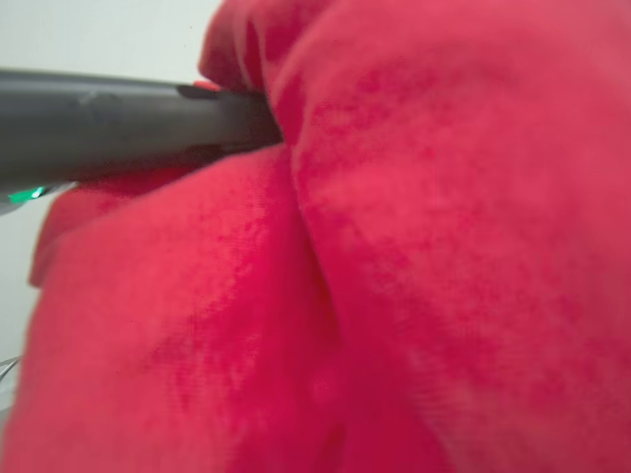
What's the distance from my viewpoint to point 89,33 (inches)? About 19.6 inches
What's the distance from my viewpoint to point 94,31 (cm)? About 50.2 centimeters
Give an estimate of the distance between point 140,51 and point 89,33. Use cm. About 8.5 centimeters
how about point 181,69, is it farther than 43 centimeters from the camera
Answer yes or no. Yes
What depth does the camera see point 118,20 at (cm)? About 52.4 centimeters
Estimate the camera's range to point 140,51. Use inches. About 22.2 inches
